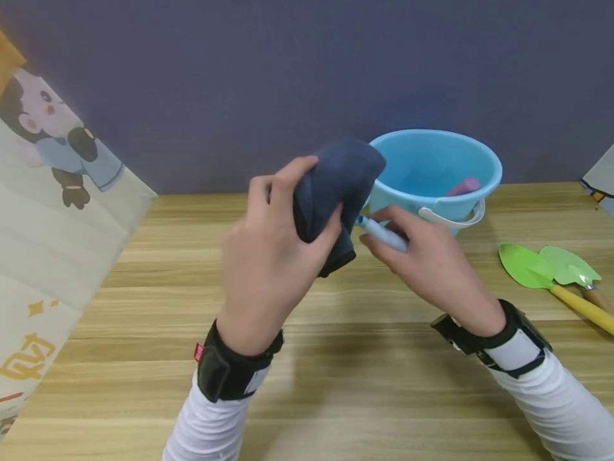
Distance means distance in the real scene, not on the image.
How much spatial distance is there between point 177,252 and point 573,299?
710 mm

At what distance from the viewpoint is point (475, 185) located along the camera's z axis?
407 mm

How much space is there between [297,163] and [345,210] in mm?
69

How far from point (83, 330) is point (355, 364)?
17.09 inches

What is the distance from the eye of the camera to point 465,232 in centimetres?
58.7

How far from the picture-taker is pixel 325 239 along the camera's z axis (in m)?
0.251

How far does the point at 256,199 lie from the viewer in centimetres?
24.1

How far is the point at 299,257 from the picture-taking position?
23.7 cm

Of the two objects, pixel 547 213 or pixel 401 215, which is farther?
pixel 547 213

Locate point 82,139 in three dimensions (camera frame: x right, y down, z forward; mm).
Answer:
(-392, -178, 559)

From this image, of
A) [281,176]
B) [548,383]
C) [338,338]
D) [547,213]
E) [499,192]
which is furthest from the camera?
[499,192]

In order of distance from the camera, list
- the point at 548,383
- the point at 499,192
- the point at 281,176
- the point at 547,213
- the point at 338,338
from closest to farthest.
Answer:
the point at 281,176 < the point at 548,383 < the point at 338,338 < the point at 547,213 < the point at 499,192

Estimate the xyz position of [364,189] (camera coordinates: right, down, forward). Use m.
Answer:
(0.050, -0.039, 0.255)

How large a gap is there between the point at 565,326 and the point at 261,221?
1.652ft

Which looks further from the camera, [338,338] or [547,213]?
[547,213]

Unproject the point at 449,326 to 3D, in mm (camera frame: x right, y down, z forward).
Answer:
(152, 114, 307)

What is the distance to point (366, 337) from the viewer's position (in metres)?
0.453

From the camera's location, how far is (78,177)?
1.790ft

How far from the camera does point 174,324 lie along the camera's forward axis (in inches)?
19.87

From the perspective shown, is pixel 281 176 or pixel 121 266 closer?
pixel 281 176

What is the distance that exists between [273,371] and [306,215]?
318 millimetres

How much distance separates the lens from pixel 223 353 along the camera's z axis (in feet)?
0.791

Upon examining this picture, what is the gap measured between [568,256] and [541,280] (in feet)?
0.275
